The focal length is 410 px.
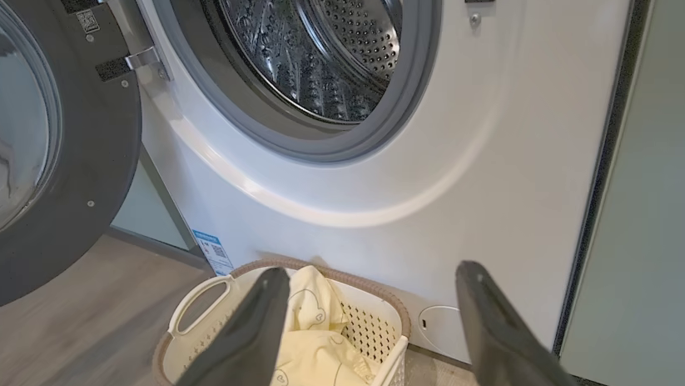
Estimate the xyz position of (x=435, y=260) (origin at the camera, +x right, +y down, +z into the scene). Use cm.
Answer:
(10.1, 7.5, 44.0)

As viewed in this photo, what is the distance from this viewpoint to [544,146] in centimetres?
30.5

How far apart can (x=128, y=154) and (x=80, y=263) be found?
1.926 feet

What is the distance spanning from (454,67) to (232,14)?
325 millimetres

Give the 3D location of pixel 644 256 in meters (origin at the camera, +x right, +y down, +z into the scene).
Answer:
(0.246, 0.051, 0.310)

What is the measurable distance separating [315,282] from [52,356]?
1.824 feet

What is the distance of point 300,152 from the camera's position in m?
0.48

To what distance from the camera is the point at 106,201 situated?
516 millimetres

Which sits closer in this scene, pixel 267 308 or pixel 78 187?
pixel 267 308

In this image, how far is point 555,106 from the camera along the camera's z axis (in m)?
0.28

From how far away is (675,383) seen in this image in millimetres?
364

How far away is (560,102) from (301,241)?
0.37 m

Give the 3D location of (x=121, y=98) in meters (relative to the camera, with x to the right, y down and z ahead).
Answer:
(-0.258, -0.109, 0.497)

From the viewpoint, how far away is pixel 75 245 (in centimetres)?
50.9

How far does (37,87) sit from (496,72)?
1.459 ft

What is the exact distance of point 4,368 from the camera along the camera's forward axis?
72.4 centimetres

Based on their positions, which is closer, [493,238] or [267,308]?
[267,308]

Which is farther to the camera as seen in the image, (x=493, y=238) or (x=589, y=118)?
(x=493, y=238)

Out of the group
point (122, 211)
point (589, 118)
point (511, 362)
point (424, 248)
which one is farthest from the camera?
point (122, 211)

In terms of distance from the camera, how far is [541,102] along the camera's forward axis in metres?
0.29

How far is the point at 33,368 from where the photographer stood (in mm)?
712

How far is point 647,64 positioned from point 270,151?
38.9 centimetres

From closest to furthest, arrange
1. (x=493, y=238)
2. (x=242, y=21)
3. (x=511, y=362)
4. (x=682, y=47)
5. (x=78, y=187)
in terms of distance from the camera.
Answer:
(x=511, y=362)
(x=682, y=47)
(x=493, y=238)
(x=78, y=187)
(x=242, y=21)
